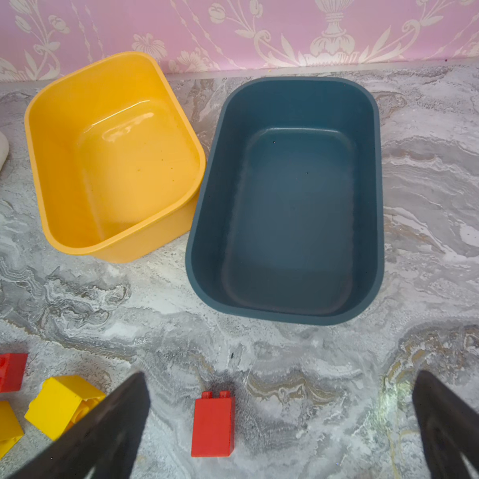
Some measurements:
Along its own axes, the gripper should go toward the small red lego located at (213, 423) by 5.2 cm to the left and 14.4 cm down.
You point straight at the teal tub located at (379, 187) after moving 9.1 cm to the right and 1.5 cm up.
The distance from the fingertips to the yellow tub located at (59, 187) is 32.9 cm.
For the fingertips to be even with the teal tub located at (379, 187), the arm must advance 16.5 cm.
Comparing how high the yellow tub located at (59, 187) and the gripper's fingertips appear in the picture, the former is higher.
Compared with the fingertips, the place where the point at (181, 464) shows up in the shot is lower.
